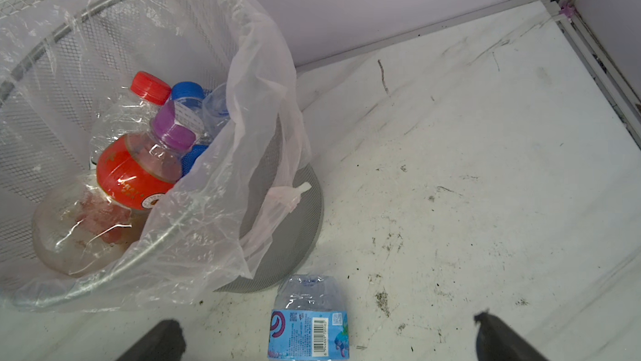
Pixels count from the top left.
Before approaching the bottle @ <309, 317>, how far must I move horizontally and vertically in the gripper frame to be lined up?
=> 1.4cm to the left / 22.8cm down
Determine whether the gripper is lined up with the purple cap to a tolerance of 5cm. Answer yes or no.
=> No
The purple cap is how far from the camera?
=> 21.6cm
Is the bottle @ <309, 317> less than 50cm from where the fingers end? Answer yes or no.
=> Yes
